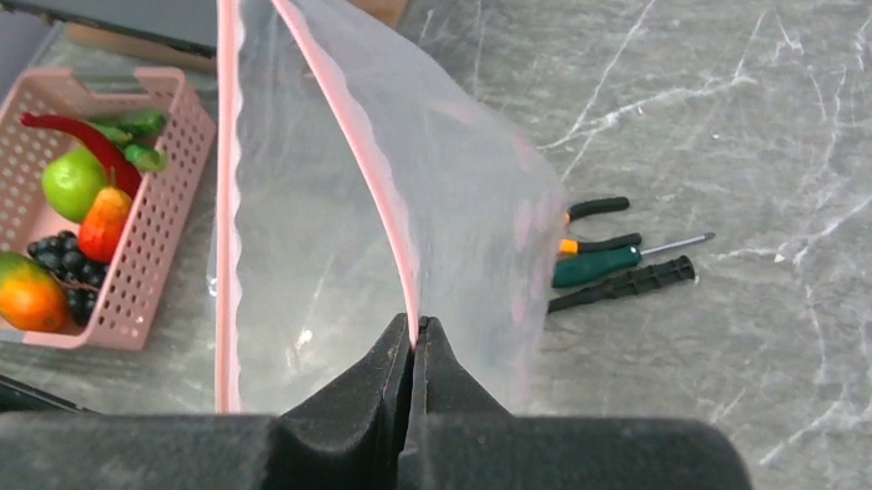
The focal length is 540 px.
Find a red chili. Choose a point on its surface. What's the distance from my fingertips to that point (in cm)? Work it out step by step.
Where the fingertips would meet: at (415, 327), depth ≈ 14.9 cm
Red chili: at (61, 124), depth ≈ 45.7 cm
Forward = object depth − fingertip depth = 45.7 − 14.9 = 30.8 cm
Right of the fingertips ≈ -31.4 cm
Down from the fingertips ≈ -13.4 cm
Straight-line distance = √(forward² + right² + down²) = √(30.8² + (-31.4)² + (-13.4)²) = 46.0 cm
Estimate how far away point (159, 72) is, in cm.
55.8
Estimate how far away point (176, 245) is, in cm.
56.9
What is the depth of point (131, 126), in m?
0.52
